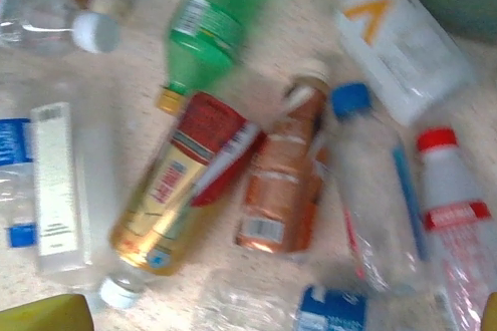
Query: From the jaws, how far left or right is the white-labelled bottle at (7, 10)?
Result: Roughly 8.4in to the left.
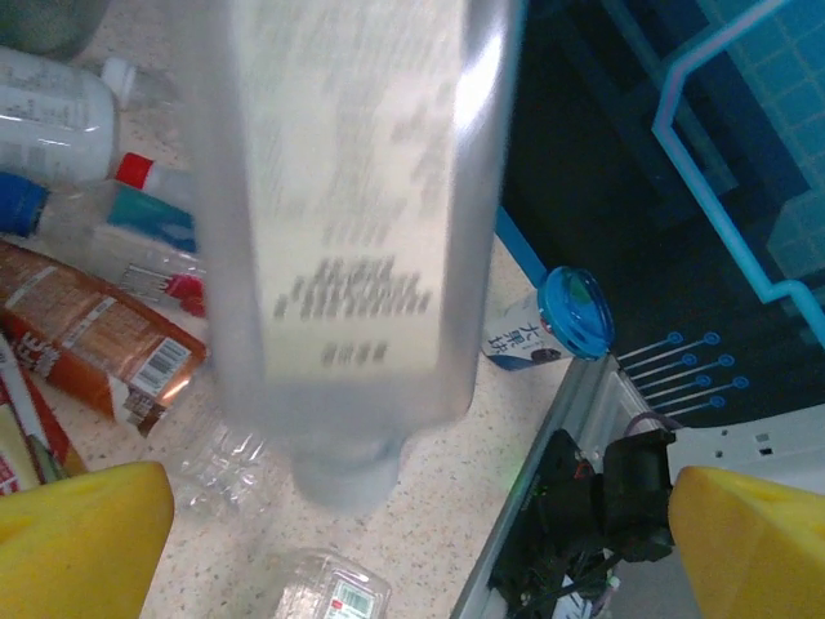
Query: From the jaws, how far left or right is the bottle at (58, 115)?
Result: Roughly 7.5in to the left.
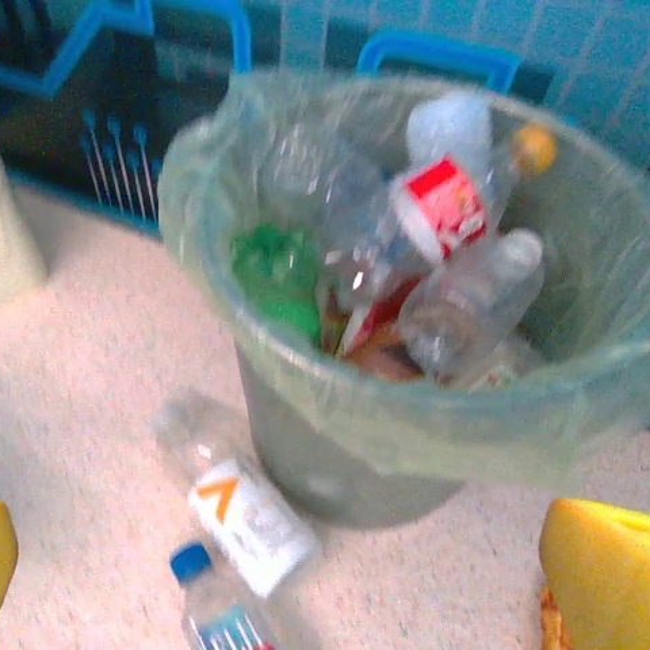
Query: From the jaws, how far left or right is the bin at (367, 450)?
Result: Roughly 1.8in to the right.
